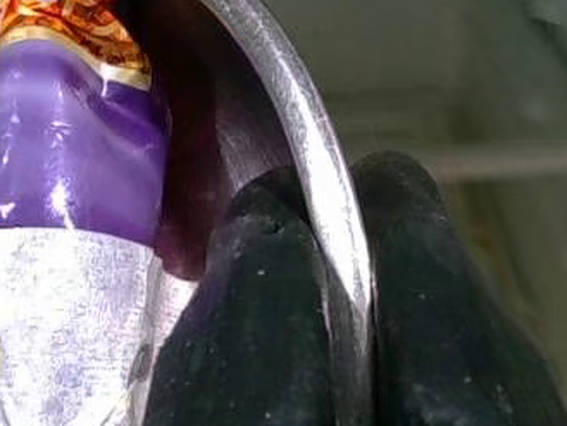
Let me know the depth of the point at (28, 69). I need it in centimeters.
About 10.6 centimeters.
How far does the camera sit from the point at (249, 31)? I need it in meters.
Approximately 0.096 meters.
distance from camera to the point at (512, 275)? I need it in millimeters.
The camera is 423 millimeters from the point at (512, 275).
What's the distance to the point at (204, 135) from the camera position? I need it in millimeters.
120 millimeters from the camera.
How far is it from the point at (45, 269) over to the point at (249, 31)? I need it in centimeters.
Straight line: 4.4 centimeters.
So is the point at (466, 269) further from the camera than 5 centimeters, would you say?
Yes.
